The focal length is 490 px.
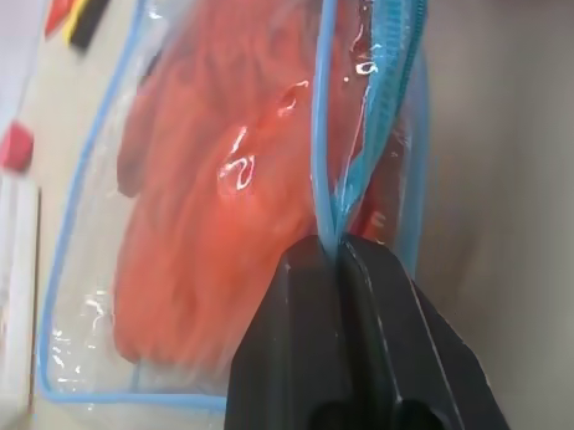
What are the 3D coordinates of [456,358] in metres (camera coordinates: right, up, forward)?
(0.022, -0.018, 0.063)

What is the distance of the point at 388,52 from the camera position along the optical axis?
91 mm

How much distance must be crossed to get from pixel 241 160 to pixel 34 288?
32.2 cm

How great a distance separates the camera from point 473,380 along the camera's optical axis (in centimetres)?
6.1

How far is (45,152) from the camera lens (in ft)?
1.489

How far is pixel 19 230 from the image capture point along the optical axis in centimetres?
38.7

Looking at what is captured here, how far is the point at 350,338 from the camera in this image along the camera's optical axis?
2.76 inches

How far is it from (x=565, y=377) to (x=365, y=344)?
0.070 metres

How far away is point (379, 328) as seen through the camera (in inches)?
2.56

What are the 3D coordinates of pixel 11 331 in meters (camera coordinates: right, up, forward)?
(-0.195, -0.082, 0.339)

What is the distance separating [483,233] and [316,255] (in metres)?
0.070

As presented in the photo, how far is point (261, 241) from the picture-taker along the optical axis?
0.107 metres

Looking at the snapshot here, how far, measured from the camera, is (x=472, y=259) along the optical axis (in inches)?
5.15

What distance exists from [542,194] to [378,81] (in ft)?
0.202

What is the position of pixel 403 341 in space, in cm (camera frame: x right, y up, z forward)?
(1.5, -1.6, 6.4)

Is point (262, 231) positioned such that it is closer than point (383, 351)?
No

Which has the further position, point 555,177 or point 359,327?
point 555,177

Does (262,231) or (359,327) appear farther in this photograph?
(262,231)

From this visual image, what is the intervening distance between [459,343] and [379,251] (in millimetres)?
20

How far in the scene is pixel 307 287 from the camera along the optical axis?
0.231 feet
